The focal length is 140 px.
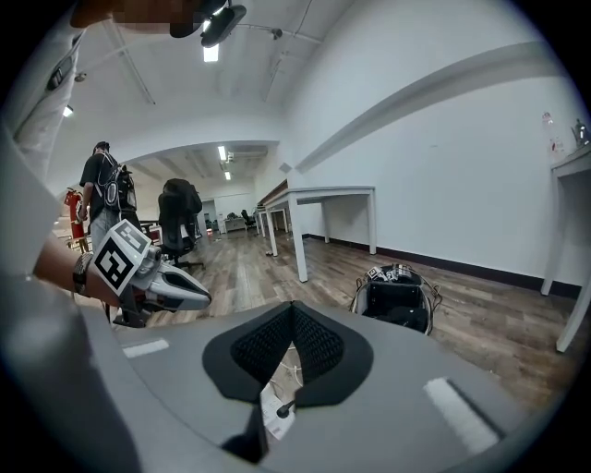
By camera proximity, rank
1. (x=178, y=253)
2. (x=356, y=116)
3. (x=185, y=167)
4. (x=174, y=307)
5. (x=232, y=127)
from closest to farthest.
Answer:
1. (x=174, y=307)
2. (x=356, y=116)
3. (x=178, y=253)
4. (x=232, y=127)
5. (x=185, y=167)

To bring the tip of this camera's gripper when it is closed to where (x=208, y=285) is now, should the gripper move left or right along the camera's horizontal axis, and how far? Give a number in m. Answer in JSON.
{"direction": "left", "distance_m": 0.875}

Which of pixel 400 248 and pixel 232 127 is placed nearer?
pixel 400 248

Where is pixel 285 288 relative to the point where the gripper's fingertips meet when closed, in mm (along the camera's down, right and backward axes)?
(384, -63, -946)

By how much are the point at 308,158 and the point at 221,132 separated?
70.76 inches

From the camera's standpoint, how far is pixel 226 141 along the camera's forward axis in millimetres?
2264

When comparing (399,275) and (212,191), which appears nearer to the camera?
(399,275)

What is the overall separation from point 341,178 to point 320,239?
3.823 feet

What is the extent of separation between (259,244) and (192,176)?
4437 millimetres

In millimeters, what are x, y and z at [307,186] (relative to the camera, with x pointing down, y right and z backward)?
(-931, 243, -2653)

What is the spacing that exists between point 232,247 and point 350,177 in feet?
9.38

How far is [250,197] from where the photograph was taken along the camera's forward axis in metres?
5.60

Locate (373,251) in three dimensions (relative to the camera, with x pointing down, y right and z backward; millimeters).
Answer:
(208, 892, -1445)

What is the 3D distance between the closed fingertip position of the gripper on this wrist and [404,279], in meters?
0.97

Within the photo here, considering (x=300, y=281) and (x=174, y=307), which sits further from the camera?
(x=300, y=281)

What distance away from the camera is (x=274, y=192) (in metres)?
4.36

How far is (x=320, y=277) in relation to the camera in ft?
3.78

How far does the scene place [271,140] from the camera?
2.58m

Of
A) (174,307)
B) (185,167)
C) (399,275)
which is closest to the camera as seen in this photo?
(174,307)

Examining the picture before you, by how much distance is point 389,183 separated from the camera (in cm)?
116.4

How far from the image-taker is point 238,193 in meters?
5.45

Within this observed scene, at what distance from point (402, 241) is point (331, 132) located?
1.53m

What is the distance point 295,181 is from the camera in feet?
9.11

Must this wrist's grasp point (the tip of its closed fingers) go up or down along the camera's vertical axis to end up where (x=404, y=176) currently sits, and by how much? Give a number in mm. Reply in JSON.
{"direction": "up", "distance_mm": 559}

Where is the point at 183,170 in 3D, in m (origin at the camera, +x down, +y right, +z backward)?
(-2.449, -4.331, -4.283)

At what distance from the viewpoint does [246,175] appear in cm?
542.9

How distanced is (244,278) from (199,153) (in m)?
4.82
